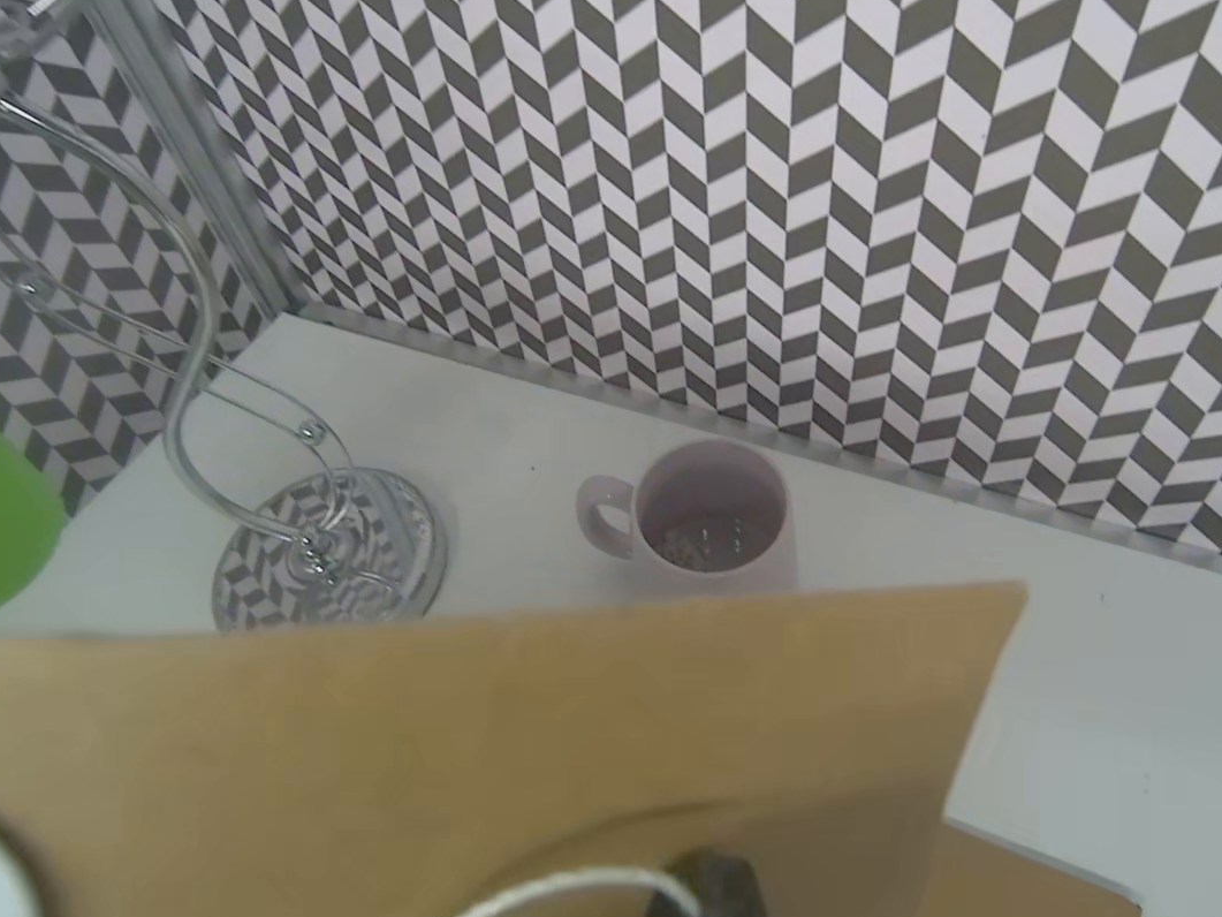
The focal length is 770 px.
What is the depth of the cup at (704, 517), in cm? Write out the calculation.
Real span ≈ 13.6 cm
Edges: (579, 526), (789, 511)
Apparent span = √((789 - 579)² + (526 - 511)²) = 211 px
Distance from the camera = focal length × real span / apparent span = 770 × 13.6 / 211 = 49.6 cm
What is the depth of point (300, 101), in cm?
56.1
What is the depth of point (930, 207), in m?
0.41
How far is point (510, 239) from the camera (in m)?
0.56
